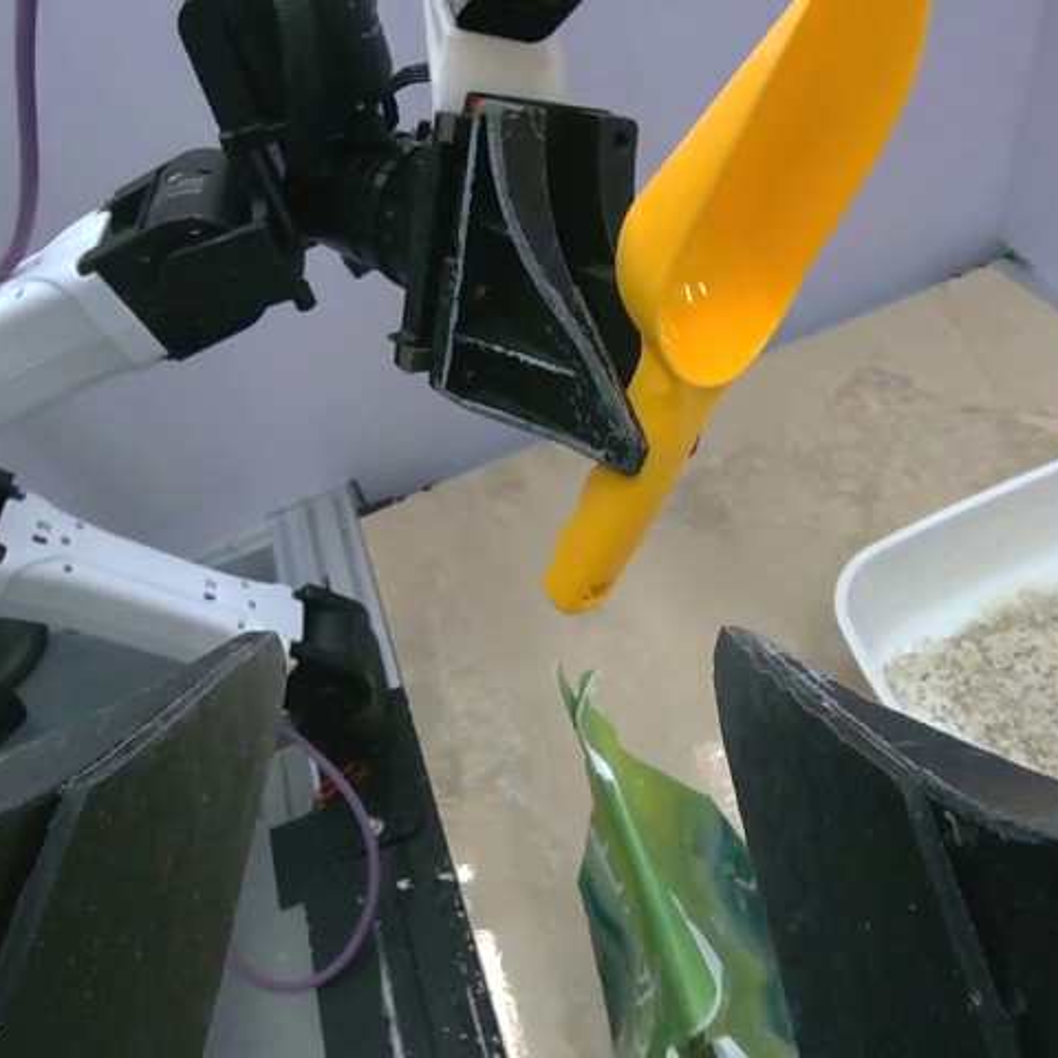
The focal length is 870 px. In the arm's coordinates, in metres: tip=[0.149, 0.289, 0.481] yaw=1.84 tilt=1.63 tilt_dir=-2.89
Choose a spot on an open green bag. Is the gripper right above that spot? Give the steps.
Open green bag: pixel (662, 884)
Going straight down, the gripper lands at: (650, 997)
Error right in the picture ≈ 0.011 m
Error up in the picture ≈ 0.023 m
Picture right, in the arm's axes = (cos(yaw), sin(yaw)) = (cos(1.84), sin(1.84)) = (-0.266, 0.964)
Picture up, in the arm's axes = (-sin(yaw), cos(yaw)) = (-0.964, -0.266)
Move = error right × picture right + error up × picture up = 0.011 × (-0.266, 0.964) + 0.023 × (-0.964, -0.266) = (-0.025, 0.004) m
New position = tip + move = (0.149, 0.289) + (-0.025, 0.004) = (0.124, 0.293) m
Distance to move = √((-0.025)² + 0.004²) = 0.025 m
Lined up (within 0.02 m)? 0.025 ≥ 0.02, so no
